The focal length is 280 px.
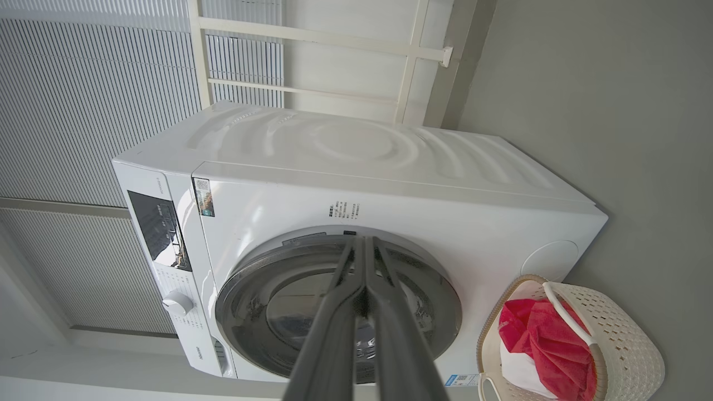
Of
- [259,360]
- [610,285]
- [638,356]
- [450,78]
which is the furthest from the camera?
[450,78]

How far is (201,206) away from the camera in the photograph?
407 mm

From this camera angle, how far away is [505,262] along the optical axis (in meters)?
0.48

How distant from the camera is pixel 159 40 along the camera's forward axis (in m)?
1.06

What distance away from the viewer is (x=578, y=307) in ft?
1.36

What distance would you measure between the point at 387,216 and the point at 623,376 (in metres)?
0.38

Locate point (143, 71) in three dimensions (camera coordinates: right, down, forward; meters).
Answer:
(-0.883, -0.641, 1.099)

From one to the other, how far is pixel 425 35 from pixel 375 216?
1146 mm

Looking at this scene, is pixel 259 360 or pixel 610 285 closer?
pixel 610 285

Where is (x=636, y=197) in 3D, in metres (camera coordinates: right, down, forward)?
(0.452, -0.044, 0.420)

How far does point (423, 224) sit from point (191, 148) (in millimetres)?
412

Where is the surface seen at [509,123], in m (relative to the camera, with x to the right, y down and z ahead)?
(0.443, -0.292, 0.775)

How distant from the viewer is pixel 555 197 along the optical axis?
0.49 m

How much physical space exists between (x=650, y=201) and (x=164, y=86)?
156.1 centimetres

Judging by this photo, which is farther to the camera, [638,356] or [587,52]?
[587,52]

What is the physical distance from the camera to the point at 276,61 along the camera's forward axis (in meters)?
1.14

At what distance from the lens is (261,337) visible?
1.837 feet

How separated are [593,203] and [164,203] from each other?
2.437ft

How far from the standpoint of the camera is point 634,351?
1.186ft

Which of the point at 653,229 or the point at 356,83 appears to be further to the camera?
the point at 356,83

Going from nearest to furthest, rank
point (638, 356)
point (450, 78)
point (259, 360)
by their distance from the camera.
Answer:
1. point (638, 356)
2. point (259, 360)
3. point (450, 78)

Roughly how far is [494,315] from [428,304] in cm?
16.3

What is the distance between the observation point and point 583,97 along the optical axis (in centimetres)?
53.3
